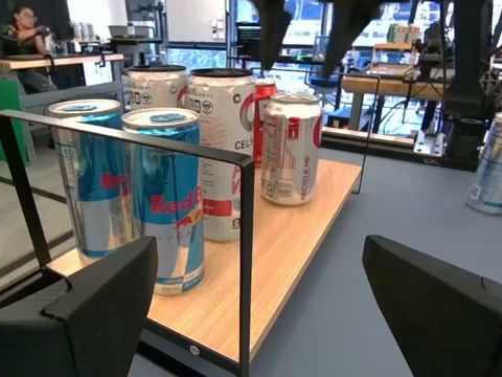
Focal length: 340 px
Scanning the image like a line of Arabic text, which would you come to first, the red can at (x=269, y=85) or the slim blue can at (x=164, y=169)? -> The red can.
Which is horizontally closer to the right edge of the image, the red can at (x=269, y=85) or the slim blue can at (x=164, y=169)? -> The red can.
After a quarter turn clockwise of the image, which of the slim blue can at (x=164, y=169) or the red can at (x=269, y=85) lies closer to the left edge? -> The slim blue can.
